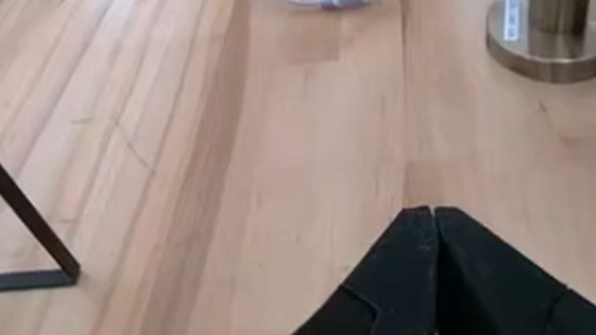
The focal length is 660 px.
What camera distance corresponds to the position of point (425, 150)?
39.9cm

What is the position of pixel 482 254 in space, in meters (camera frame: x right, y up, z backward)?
(0.024, -0.011, -0.084)

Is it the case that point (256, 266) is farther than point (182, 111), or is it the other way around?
point (182, 111)

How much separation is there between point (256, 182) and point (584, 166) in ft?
0.64

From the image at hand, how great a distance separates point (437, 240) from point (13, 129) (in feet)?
1.53

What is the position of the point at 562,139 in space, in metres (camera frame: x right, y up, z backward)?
(0.159, 0.016, -0.381)

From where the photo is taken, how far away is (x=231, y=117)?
0.46 metres

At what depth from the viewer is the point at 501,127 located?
0.40 metres

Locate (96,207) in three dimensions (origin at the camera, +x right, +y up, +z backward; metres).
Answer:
(-0.123, -0.024, -0.427)

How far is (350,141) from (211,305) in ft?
0.43

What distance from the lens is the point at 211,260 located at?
0.38 metres

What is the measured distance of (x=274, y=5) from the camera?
54.3 centimetres

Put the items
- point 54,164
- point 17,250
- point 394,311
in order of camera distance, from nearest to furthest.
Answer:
point 394,311
point 17,250
point 54,164

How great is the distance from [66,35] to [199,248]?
11.05 inches

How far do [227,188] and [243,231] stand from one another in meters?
0.04

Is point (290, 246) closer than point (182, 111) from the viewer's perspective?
Yes

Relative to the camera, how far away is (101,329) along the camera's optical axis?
1.196ft

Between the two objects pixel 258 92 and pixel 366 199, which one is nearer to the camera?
pixel 366 199

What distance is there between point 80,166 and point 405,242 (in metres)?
0.40

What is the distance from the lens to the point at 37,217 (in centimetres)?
35.8

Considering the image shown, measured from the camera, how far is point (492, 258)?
82 mm

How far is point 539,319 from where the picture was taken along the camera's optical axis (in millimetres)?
66

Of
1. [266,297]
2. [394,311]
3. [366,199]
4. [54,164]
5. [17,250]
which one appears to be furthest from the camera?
[54,164]
